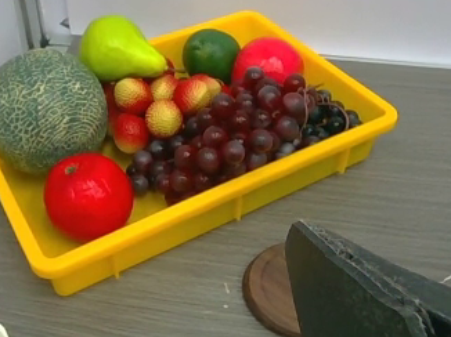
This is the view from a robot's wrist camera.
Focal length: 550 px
Is the statement 'the netted green melon is to the left of the gripper, as the camera sees it' false or true?
True
Should an alarm that triggers when the netted green melon is right of the gripper in the camera view stay silent?
Yes
